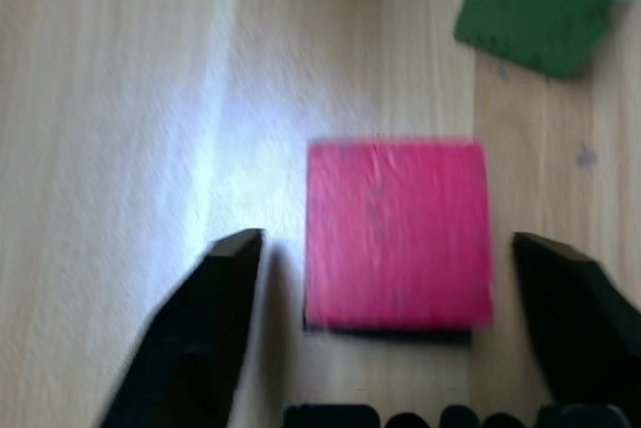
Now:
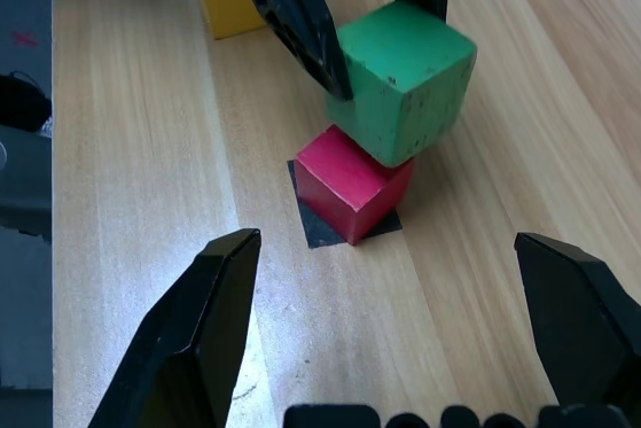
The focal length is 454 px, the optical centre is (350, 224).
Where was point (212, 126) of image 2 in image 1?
[206, 44]
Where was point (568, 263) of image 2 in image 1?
on the gripper
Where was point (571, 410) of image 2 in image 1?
on the gripper
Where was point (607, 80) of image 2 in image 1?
out of view
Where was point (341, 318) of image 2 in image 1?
out of view
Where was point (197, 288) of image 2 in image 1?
on the gripper
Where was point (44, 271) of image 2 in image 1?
hidden
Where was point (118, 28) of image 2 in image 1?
out of view
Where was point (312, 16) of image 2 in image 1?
out of view
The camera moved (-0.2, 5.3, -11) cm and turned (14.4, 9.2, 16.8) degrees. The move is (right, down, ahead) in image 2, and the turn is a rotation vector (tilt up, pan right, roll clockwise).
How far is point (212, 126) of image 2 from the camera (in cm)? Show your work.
In image 1: (206, 44)
Lens distortion: small
Corrected for the turn = (206, 44) rotated by (-14.4, -9.2, -16.8) degrees = (100, 217)
Shift in x = 100 - 212 = -112 px
Pixels from centre = 100 - 350 = -250 px
Depth = (focal length × move right - pixels from centre × move ahead) / shift = (454 × (-0.2) - (-250) × (-11)) / (-112) = (-90.8 - 2750) / (-112) = -2840.8 / (-112) = 25.4 cm
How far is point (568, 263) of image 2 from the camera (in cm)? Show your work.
In image 1: it moves with the camera, so can't triangulate
Depth by eye ≈ 10.3 cm
